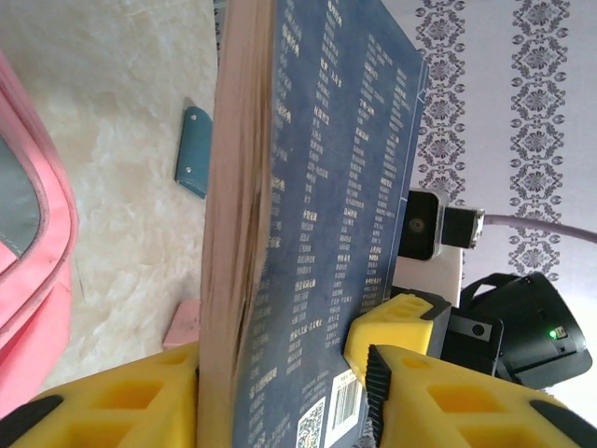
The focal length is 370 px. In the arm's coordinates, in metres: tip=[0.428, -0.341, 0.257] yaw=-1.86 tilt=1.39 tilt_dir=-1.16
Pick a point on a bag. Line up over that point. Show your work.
Bag: pixel (28, 253)
Going straight down, the gripper lands at: (279, 360)
Error right in the picture ≈ 0.056 m (measured in the arm's xy plane; from this camera angle, the point appears left of the landing spot)
Error up in the picture ≈ 0.042 m
Picture right, in the arm's axes = (cos(yaw), sin(yaw)) = (cos(-1.86), sin(-1.86)) = (-0.285, -0.958)
Picture up, in the arm's axes = (-sin(yaw), cos(yaw)) = (0.958, -0.285)
Move = error right * picture right + error up * picture up = 0.056 * (-0.285, -0.958) + 0.042 * (0.958, -0.285) = (0.024, -0.066) m
New position = tip + move = (0.428, -0.341) + (0.024, -0.066) = (0.452, -0.407) m
Distance to move = sqrt(0.024^2 + (-0.066)^2) = 0.070 m
Already lined up (within 0.02 m)? 0.070 >= 0.02, so no
